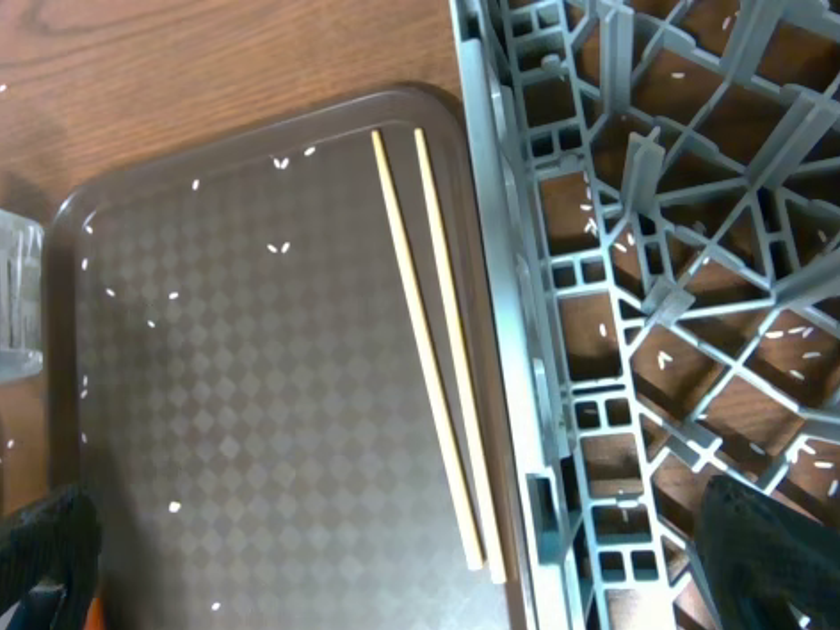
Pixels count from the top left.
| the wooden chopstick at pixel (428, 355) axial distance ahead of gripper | 7.7 inches |
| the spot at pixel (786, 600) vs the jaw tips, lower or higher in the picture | Lower |
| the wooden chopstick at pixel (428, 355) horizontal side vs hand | Right |
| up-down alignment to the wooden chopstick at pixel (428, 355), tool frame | Down 2.8 inches |
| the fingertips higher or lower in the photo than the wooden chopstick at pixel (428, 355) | Lower |
